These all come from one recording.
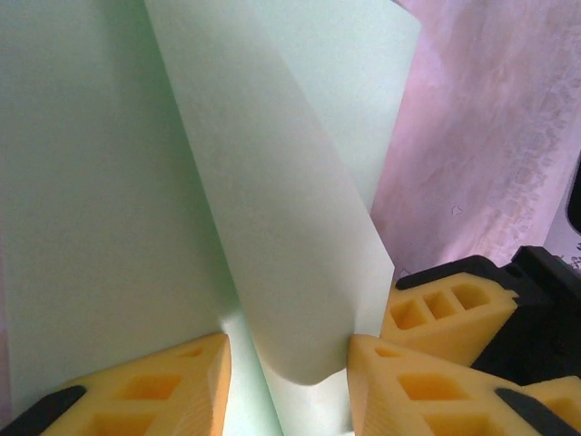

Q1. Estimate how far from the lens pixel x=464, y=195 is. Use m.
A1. 0.193 metres.

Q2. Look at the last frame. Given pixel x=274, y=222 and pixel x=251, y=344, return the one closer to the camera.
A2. Pixel x=274, y=222.

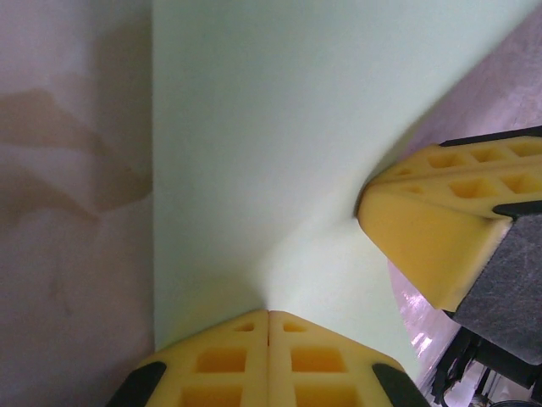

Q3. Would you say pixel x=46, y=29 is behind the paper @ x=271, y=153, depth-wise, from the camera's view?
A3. No.

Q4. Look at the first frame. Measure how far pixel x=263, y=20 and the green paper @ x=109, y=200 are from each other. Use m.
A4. 0.045 metres.

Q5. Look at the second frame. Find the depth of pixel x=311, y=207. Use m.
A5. 0.092 metres.

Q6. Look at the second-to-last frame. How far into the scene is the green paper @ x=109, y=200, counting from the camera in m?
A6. 0.060 metres.

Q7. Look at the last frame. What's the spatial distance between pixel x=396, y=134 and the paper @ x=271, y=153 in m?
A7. 0.061 metres.

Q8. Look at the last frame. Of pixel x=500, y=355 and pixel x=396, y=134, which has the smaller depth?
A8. Pixel x=396, y=134.

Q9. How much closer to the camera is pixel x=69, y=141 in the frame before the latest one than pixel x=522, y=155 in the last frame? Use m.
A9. 0.054 metres.

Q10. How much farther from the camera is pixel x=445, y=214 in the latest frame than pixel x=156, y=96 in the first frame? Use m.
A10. 0.027 metres.

